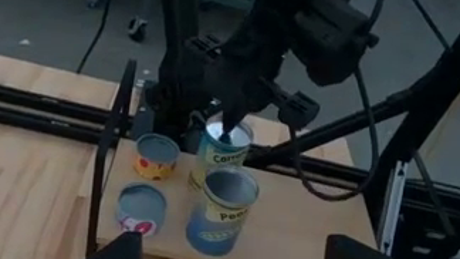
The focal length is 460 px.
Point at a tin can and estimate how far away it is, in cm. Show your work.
Location: (219, 152)
Endpoints: (199, 148), (242, 163)
Apparent span = √((242 − 199)² + (163 − 148)²) = 46 px
True span ≈ 6.1 cm
Distance = focal length × true span / apparent span = 460 × 6.1 / 46 = 61.0 cm
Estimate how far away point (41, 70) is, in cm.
85.6
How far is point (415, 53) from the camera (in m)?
3.514
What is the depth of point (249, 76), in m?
0.524
